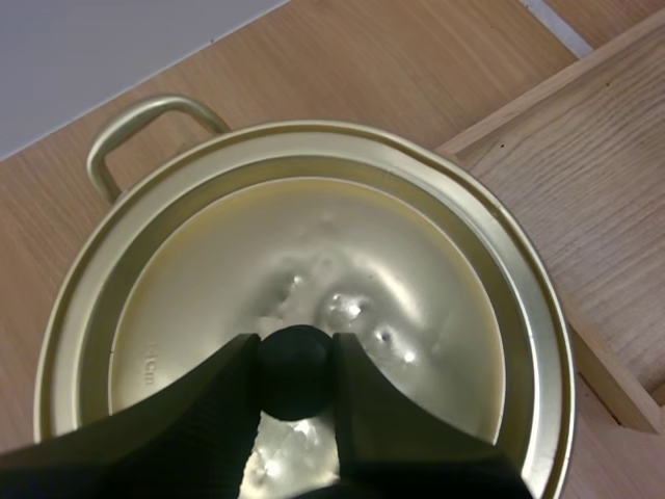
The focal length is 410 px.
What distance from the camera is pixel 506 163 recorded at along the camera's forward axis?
0.722ft

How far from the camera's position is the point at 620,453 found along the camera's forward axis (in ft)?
0.621

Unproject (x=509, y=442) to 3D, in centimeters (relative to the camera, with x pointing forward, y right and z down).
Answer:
(12.8, 5.4, 6.2)

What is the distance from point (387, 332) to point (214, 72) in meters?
0.205

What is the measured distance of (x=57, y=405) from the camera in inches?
5.23

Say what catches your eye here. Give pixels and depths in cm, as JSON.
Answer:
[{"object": "round black knob", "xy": [296, 371], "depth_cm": 11.3}, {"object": "tray", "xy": [583, 198], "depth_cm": 21.4}]

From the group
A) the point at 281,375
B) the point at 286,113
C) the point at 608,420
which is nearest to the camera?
the point at 281,375

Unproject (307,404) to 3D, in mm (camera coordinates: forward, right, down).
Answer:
(115, -9, 45)

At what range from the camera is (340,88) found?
24.7 centimetres

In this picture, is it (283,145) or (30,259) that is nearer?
(283,145)

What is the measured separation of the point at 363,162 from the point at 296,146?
2.6 centimetres

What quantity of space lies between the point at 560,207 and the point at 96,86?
0.929ft

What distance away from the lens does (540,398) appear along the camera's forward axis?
128 millimetres

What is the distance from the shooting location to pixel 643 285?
201 millimetres

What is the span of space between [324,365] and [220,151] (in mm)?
88

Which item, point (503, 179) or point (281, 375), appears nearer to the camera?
point (281, 375)

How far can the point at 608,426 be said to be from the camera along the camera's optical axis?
0.632 ft

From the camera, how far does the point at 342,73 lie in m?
0.250
